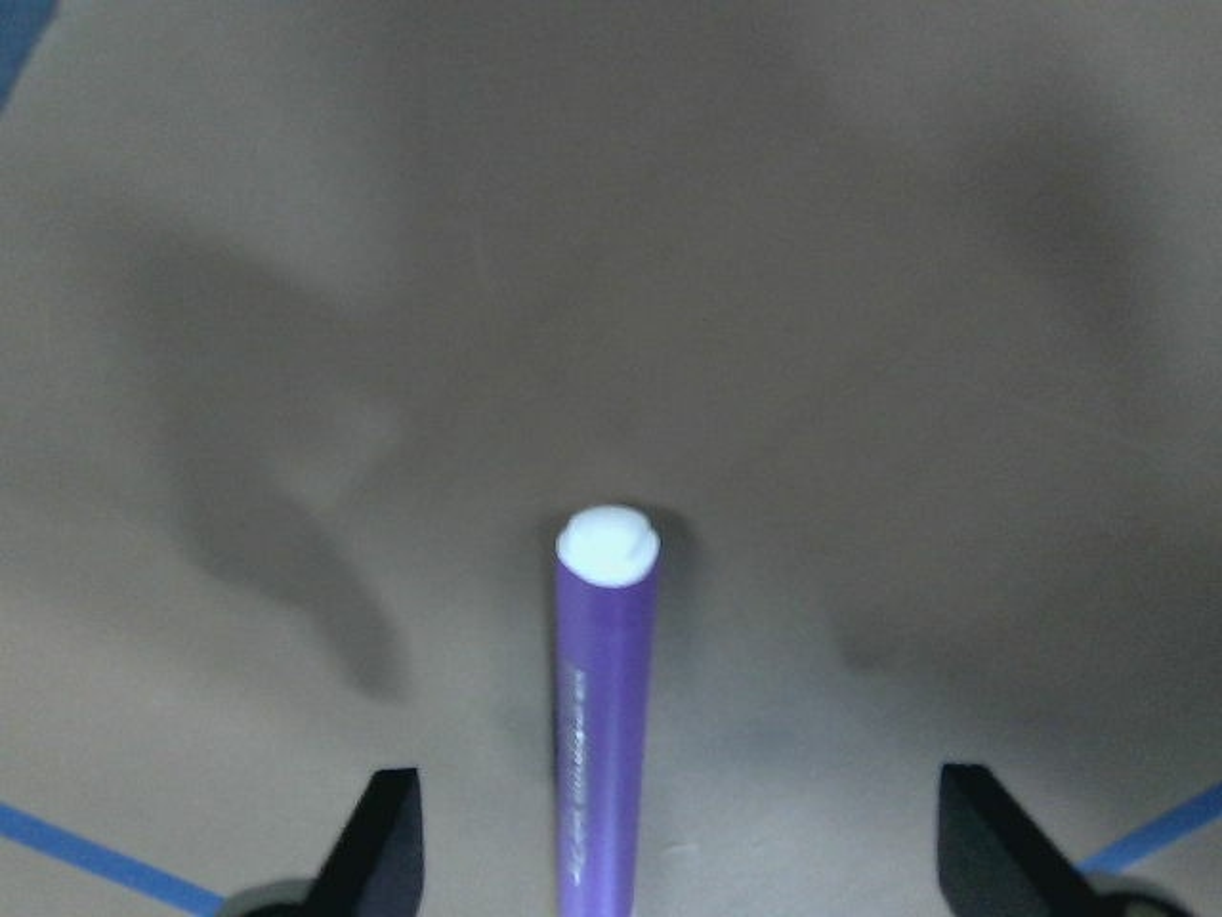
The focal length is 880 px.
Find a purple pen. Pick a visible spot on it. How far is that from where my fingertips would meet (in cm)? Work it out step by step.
Where the fingertips would meet: at (684, 779), depth ≈ 16.0 cm
Purple pen: at (608, 545), depth ≈ 13.2 cm
Forward = object depth - fingertip depth = 13.2 - 16.0 = -2.8 cm
Right of the fingertips ≈ -1.3 cm
Down from the fingertips ≈ -4.5 cm
Distance = √(forward² + right² + down²) = √((-2.8)² + (-1.3)² + (-4.5)²) = 5.5 cm
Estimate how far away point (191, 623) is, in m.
0.146
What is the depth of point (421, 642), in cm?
15.0
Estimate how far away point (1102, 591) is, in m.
0.148
